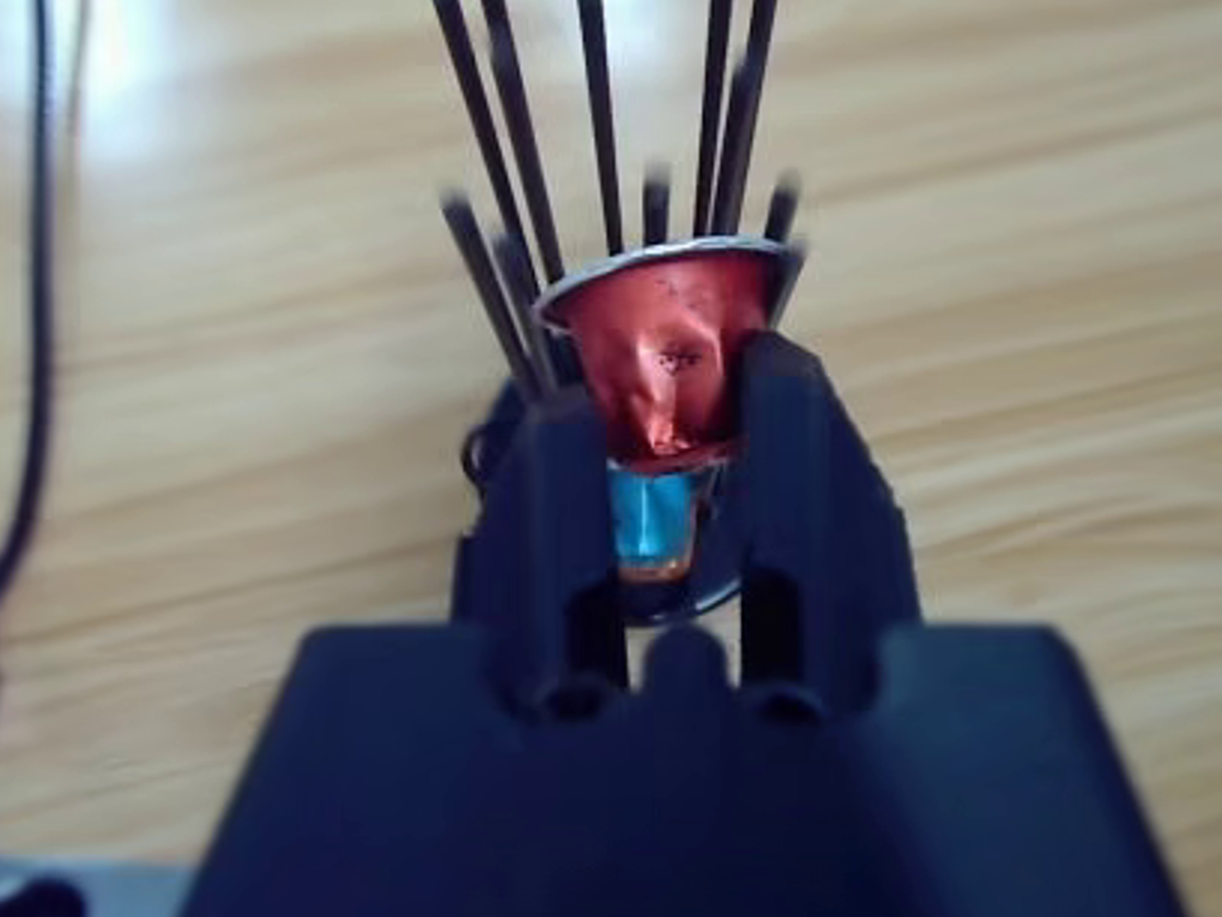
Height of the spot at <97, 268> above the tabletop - 0 mm
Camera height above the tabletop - 300 mm
